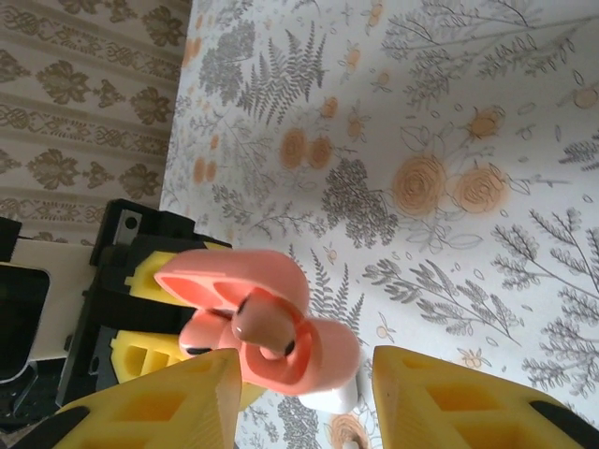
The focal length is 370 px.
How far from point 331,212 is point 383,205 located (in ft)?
0.176

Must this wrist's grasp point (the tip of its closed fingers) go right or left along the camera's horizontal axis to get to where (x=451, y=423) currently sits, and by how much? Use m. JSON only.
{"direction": "right", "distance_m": 0.023}

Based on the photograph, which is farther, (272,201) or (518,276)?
(272,201)

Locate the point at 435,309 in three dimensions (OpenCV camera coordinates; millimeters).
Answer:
(83, 53, 226)

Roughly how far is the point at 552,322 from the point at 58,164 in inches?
27.49

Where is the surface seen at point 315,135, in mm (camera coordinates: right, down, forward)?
(12, -80, 327)

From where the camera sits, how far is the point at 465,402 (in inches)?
2.83

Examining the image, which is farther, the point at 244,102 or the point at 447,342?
the point at 244,102

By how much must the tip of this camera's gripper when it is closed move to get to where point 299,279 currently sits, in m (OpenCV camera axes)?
(-0.002, -0.021, 0.001)

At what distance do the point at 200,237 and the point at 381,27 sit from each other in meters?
0.209

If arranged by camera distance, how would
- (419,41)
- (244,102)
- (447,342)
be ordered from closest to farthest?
(447,342), (419,41), (244,102)

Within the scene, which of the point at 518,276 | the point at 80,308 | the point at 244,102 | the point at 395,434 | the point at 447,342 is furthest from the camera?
the point at 244,102

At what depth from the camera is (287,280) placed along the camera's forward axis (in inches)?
3.62

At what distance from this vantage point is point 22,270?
0.435 feet

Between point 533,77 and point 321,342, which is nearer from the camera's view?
point 321,342

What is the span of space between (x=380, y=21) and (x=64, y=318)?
0.929ft

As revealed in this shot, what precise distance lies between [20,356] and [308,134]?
0.869 ft

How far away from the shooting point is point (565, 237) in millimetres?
176

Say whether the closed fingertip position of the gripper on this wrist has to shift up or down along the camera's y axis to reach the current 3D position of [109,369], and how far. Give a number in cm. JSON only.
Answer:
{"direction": "down", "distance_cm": 2.1}

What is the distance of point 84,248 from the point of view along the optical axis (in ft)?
0.569

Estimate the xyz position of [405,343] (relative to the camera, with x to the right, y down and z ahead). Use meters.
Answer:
(0.068, 0.079, 0.241)

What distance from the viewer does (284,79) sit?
14.59 inches

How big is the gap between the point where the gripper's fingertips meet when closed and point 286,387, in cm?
1.1

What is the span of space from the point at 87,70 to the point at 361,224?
0.576 m

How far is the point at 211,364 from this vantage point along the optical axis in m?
0.081

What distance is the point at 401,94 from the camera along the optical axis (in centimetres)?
25.8

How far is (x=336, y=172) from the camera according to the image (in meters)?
0.303
